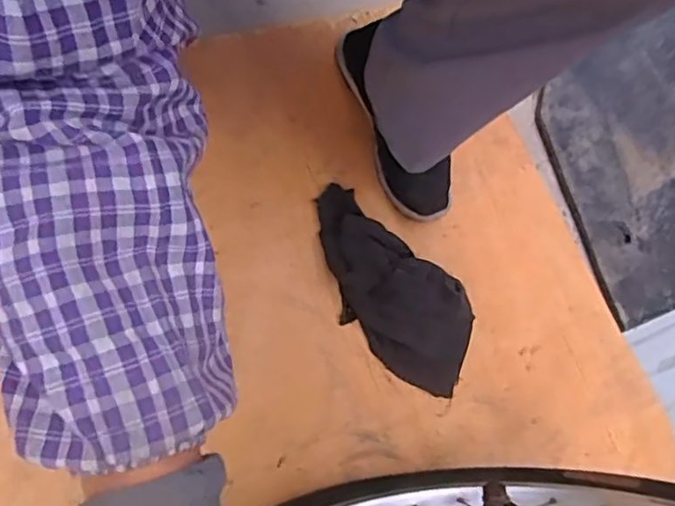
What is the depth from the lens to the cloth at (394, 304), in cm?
70.5
